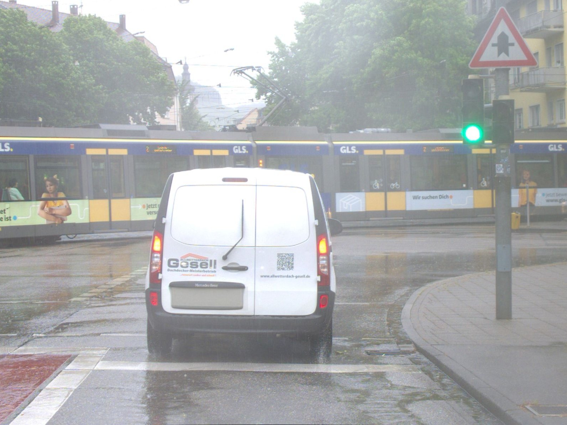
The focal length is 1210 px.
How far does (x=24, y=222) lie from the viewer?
32800 millimetres

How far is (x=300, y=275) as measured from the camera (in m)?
10.7

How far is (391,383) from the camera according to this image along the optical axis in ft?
33.5

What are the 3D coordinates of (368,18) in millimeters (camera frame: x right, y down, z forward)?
(4416, -10040, 63307)

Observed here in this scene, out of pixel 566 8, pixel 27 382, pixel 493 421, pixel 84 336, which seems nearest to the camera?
pixel 493 421

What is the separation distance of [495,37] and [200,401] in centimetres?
641

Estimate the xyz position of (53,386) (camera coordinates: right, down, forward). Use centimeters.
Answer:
(-182, 137, 959)

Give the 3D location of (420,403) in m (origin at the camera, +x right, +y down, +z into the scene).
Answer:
(1.03, 1.43, 9.14)

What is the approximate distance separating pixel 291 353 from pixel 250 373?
0.41 m

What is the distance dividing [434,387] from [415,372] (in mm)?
784

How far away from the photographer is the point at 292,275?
10.7 metres

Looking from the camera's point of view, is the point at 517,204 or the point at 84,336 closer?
the point at 84,336

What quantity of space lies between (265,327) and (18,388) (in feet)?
7.69

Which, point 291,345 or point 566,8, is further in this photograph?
point 566,8

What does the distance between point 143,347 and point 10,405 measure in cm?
219

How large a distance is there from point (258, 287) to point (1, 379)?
7.65 ft

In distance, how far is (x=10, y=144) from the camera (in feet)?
107

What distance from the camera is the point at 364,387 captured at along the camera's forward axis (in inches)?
411

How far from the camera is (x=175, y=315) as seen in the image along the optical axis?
10.7m

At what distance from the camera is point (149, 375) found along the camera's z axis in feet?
34.5

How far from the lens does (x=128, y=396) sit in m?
9.98

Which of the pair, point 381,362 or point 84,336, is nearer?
point 381,362

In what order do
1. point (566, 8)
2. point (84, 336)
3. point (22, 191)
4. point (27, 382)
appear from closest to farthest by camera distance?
point (27, 382), point (566, 8), point (84, 336), point (22, 191)
